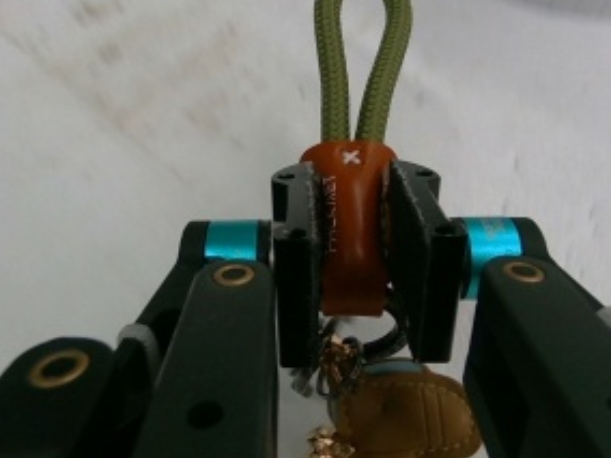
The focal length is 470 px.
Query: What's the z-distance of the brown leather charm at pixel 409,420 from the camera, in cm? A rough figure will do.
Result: Looks like 10 cm.
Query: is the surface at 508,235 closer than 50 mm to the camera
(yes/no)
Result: no
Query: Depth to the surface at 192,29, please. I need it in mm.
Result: It's 198 mm away.
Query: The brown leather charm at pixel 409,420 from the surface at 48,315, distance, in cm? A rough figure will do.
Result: They're about 11 cm apart.
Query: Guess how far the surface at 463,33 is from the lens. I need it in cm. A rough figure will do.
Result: I'd estimate 19 cm.
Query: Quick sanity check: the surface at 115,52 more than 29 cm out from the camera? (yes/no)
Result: no
